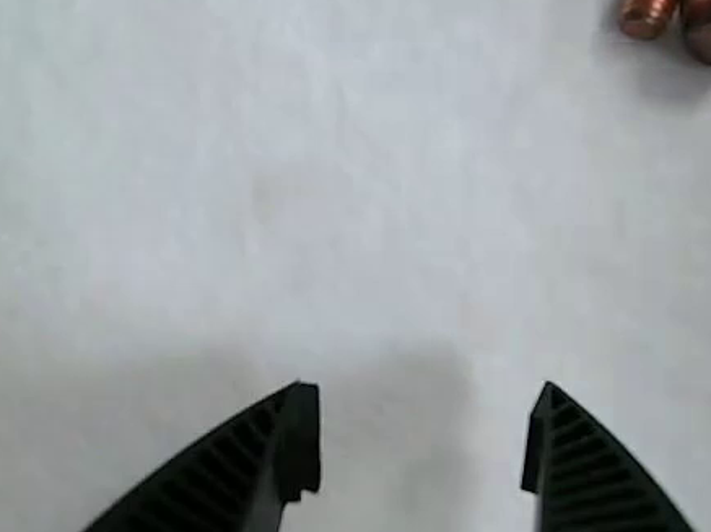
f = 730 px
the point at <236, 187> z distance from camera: 5.9 inches
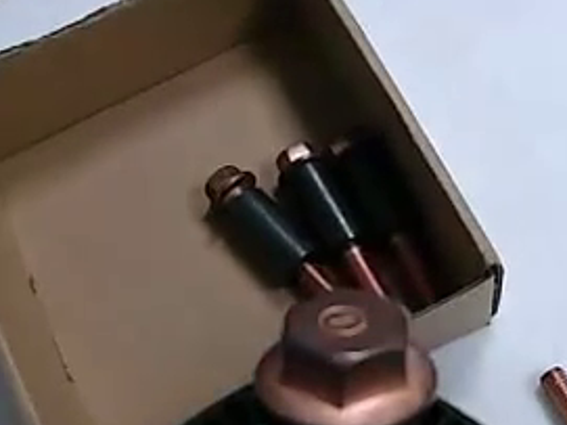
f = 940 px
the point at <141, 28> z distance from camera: 14.3 inches
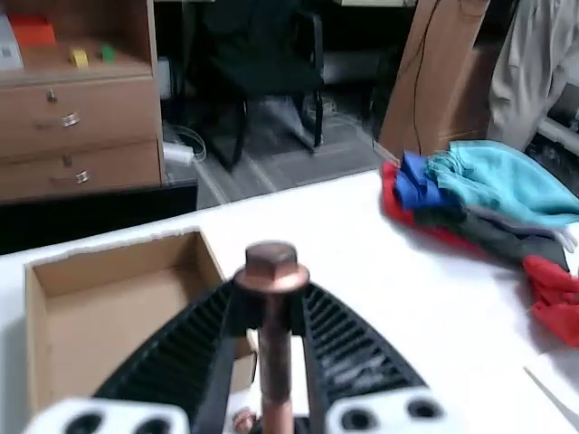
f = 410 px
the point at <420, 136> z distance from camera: 76.2 inches
